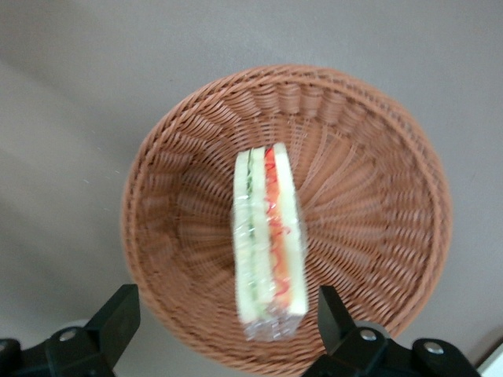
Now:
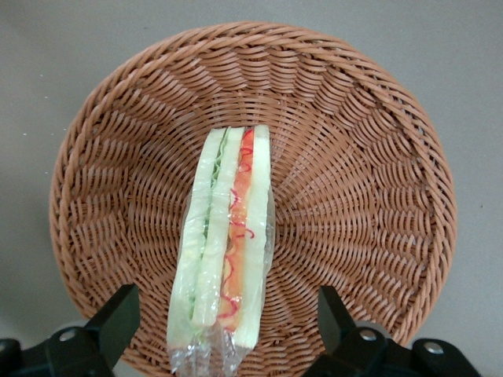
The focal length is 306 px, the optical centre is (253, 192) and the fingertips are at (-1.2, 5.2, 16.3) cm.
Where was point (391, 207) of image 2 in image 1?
[394, 191]
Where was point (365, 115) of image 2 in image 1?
[360, 121]
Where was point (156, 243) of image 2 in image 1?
[204, 253]
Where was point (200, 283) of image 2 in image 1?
[257, 272]
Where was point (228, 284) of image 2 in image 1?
[278, 270]
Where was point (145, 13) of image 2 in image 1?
[168, 69]
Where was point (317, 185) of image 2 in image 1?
[331, 183]
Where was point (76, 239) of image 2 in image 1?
[144, 258]
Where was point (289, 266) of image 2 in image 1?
[319, 253]
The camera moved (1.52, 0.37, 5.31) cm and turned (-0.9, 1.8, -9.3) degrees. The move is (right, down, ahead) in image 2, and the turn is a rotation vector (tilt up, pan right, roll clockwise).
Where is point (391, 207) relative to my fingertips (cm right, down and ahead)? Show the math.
Same point in image 1: (394, 191)
Lens distortion: small, but the point shifts too little to triangulate reliably
Estimated depth ≈ 24.6 cm
Right of the camera = (x − centre x) × depth ÷ focal length = (391 − 253) × 24.6 ÷ 306 = 11.1 cm
Down from the camera = (y − centre y) × depth ÷ focal length = (207 − 192) × 24.6 ÷ 306 = 1.2 cm
Offset = (right, down, depth) − fingertips = (11.1, 1.2, 24.6) − (-1.2, 5.2, 16.3) = (12.3, -4.0, 8.3) cm
Between the fingers? no
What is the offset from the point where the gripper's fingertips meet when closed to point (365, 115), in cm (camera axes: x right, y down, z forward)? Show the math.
Same point in image 1: (360, 121)
Lens distortion: small
With the camera's turn undone = (360, 121) rotated by (0.9, -1.8, 9.3) degrees = (360, 134)
Parallax in y = 134 − 115 = 19 px
Pixels from centre = 134 − 192 = -58 px
Depth = (focal length × move down − pixels from centre × move ahead) ÷ parallax = (306 × 0.37 − (-58) × 5.31) ÷ 19 = (113.22 − (-307.98)) ÷ 19 = 421.2 ÷ 19 = 22.2 cm
Right of the camera = (x − centre x) × depth ÷ focal length = (365 − 253) × 22.2 ÷ 306 = 8.1 cm
Down from the camera = (y − centre y) × depth ÷ focal length = (115 − 192) × 22.2 ÷ 306 = -5.6 cm
Offset = (right, down, depth) − fingertips = (8.1, -5.6, 22.2) − (-1.2, 5.2, 16.3) = (9.3, -10.8, 5.9) cm
Between the fingers? no
